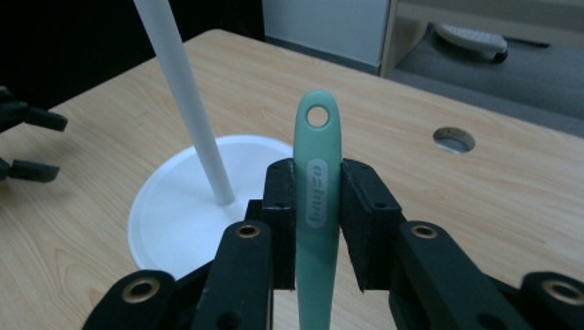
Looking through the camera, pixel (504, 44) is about 155 cm away.
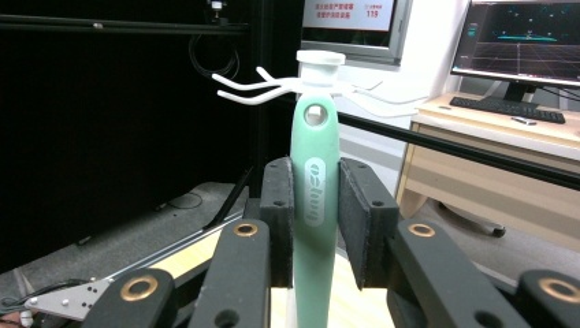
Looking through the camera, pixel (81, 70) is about 124 cm away.
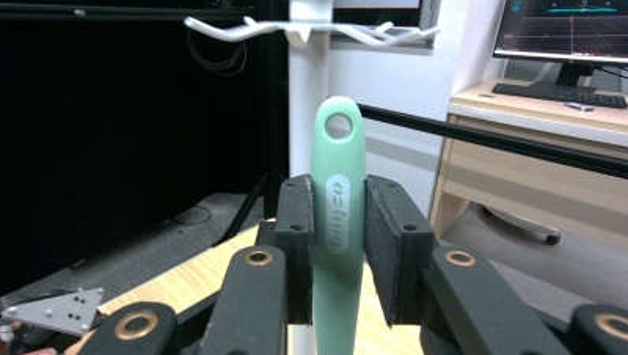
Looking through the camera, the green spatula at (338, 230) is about 11 cm away.
